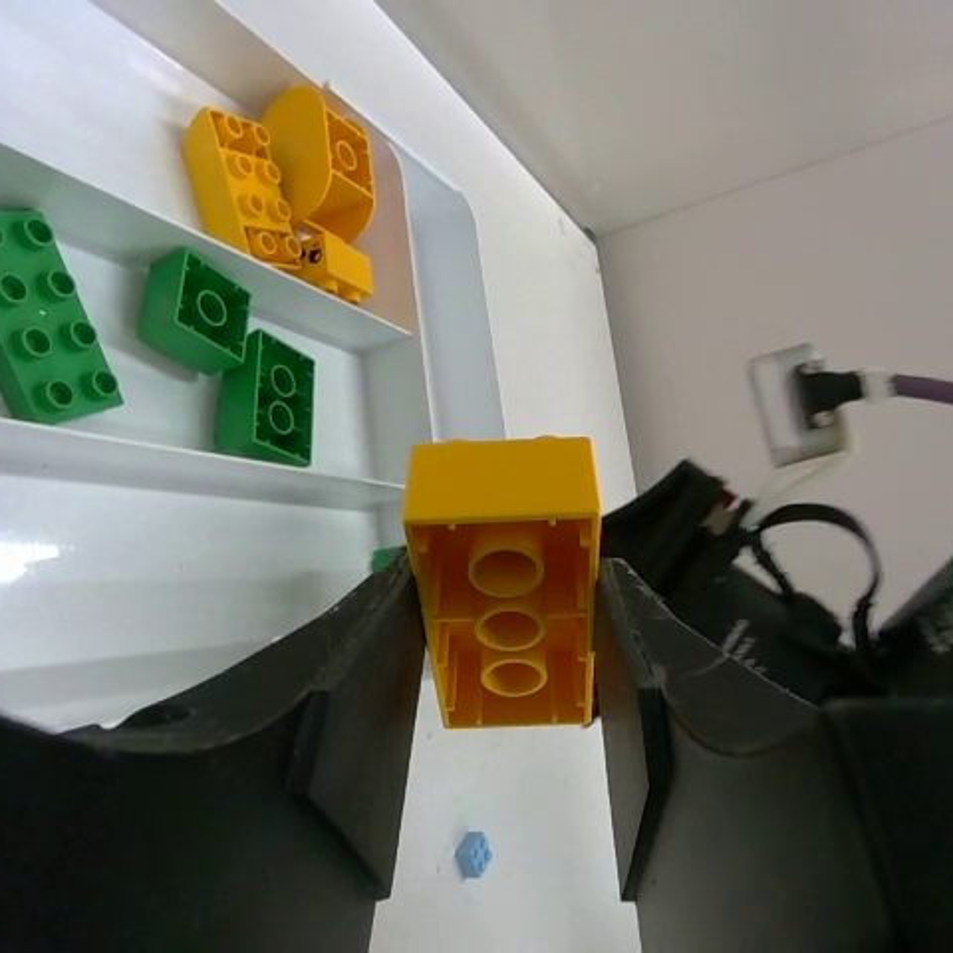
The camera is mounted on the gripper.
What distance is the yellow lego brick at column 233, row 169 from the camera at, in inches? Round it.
approximately 12 in
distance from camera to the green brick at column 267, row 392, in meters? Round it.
approximately 0.30 m
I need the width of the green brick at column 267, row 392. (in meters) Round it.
approximately 0.04 m
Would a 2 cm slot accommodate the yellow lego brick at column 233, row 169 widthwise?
no
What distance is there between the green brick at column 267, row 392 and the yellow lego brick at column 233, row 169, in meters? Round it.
approximately 0.09 m
